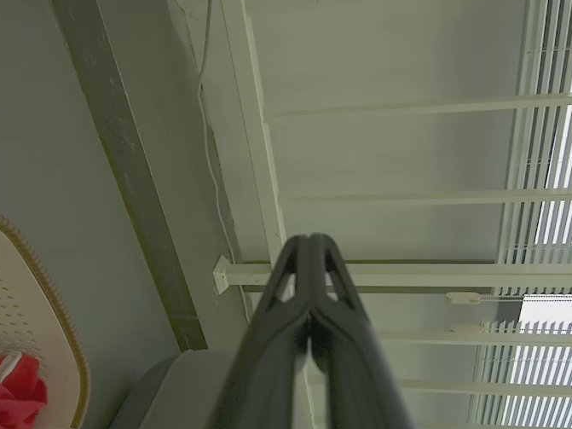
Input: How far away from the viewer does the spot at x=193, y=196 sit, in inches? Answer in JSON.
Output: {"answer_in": 36.8}
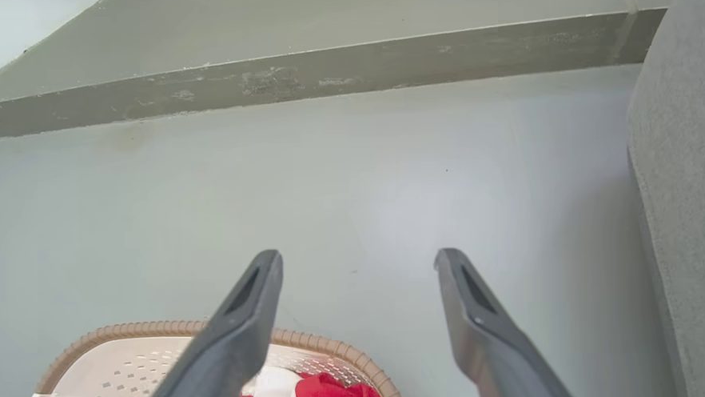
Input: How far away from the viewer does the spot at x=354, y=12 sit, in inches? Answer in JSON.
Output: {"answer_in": 20.1}
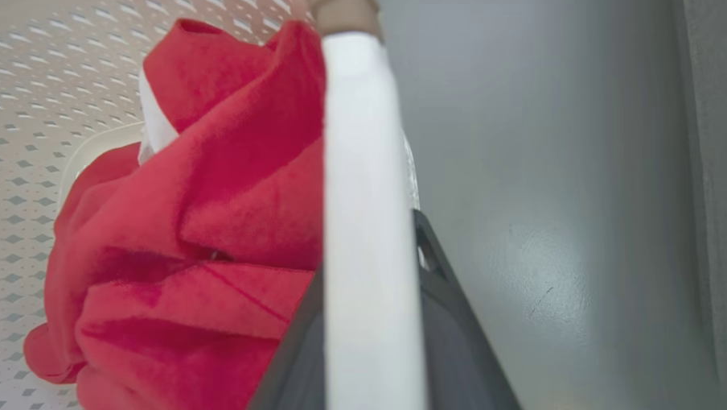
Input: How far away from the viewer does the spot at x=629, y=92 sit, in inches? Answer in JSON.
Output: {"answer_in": 13.4}
